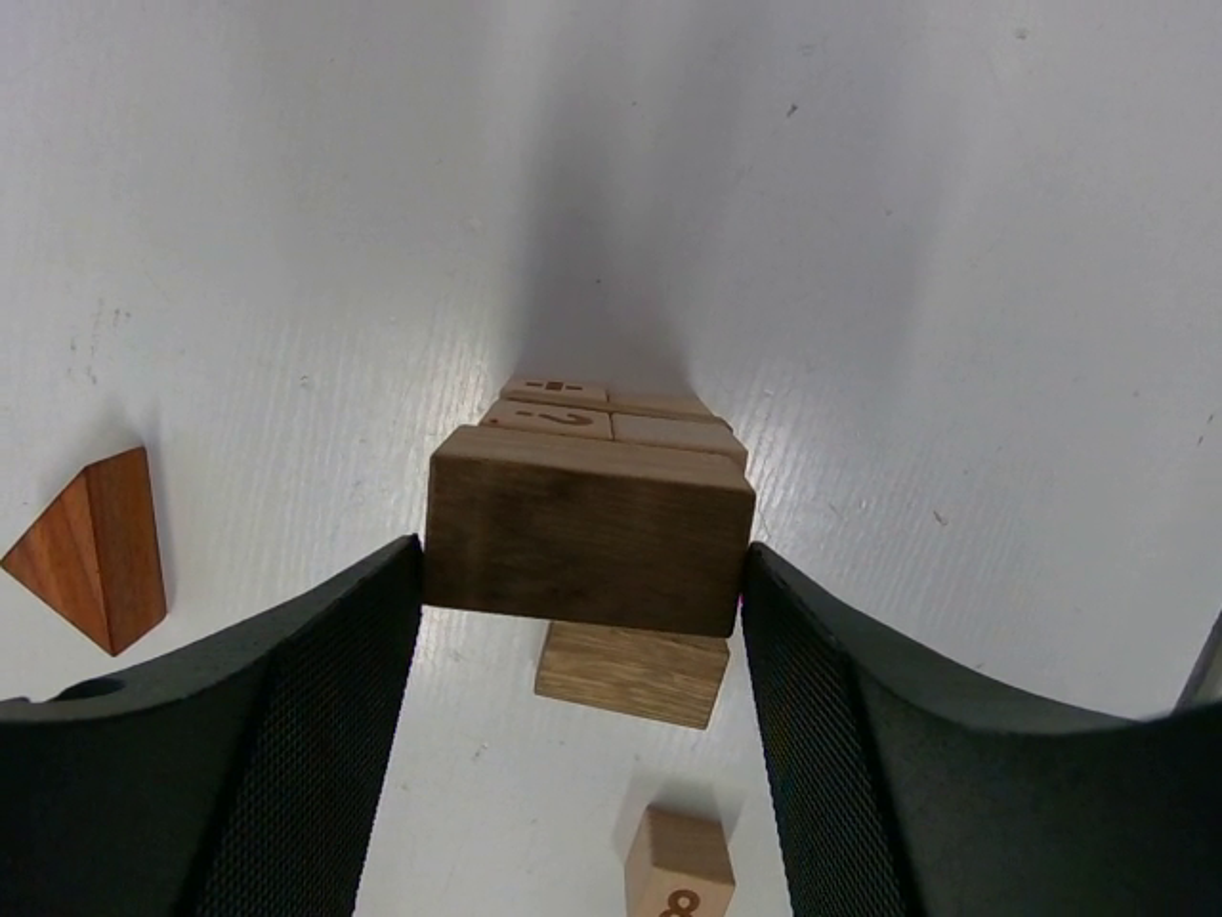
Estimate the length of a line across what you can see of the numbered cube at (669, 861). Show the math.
Actual size ≈ 3.6 cm
Endpoints: (627, 861), (730, 861)
Size in pixels = 730 − 627 = 103 px
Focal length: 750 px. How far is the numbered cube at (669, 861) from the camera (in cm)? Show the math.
Distance from the camera = focal length × actual size / size in pixels = 750 × 3.6 / 103 = 26.2 cm
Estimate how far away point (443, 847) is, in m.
0.274
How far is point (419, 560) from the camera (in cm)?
14.4
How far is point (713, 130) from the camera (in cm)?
21.7
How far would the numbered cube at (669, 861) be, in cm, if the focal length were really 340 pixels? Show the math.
Distance from the camera = focal length × actual size / size in pixels = 340 × 3.6 / 103 = 11.9 cm
